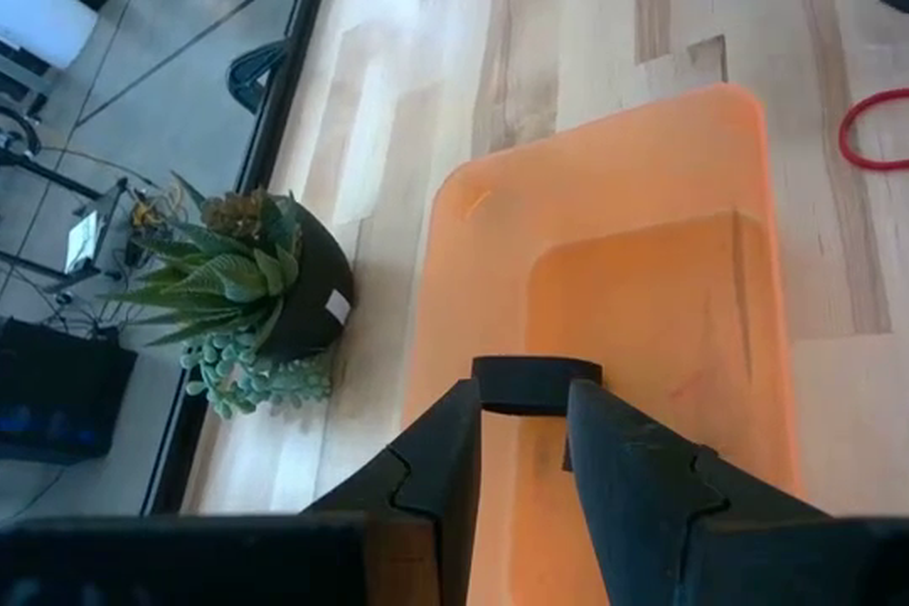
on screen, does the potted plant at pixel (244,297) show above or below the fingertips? In the photo, the potted plant at pixel (244,297) is above the fingertips.
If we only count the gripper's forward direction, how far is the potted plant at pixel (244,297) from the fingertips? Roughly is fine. The gripper's remaining advance to be level with the potted plant at pixel (244,297) is 152 millimeters.
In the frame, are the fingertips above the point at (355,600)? Yes.
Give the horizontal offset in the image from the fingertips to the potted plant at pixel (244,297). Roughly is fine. The side offset from the fingertips to the potted plant at pixel (244,297) works out to 122 millimeters left.
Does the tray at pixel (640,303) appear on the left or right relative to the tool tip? The lateral correction needed for the tray at pixel (640,303) is to the right.
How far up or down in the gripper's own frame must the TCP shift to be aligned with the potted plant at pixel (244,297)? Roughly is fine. The up/down offset of the potted plant at pixel (244,297) from the tool axis, in gripper coordinates, is 29 millimeters down.
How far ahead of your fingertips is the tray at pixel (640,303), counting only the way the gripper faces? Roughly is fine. Ignoring sideways offset, the tray at pixel (640,303) is ahead of the fingertips along the approach axis by 123 millimeters.
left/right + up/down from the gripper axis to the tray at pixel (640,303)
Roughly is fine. The alignment correction needed for the tray at pixel (640,303) in the gripper's frame is 60 millimeters right and 22 millimeters down.
